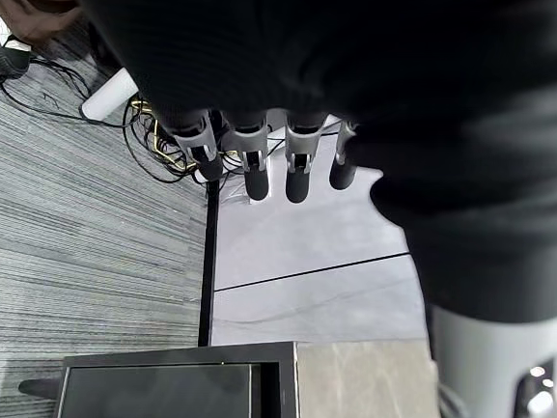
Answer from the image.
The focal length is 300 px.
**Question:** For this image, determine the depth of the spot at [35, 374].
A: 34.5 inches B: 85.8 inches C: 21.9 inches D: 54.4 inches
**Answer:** C

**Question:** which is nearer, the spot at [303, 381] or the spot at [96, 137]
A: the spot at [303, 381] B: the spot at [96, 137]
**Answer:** A

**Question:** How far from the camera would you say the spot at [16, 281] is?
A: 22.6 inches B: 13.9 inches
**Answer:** A

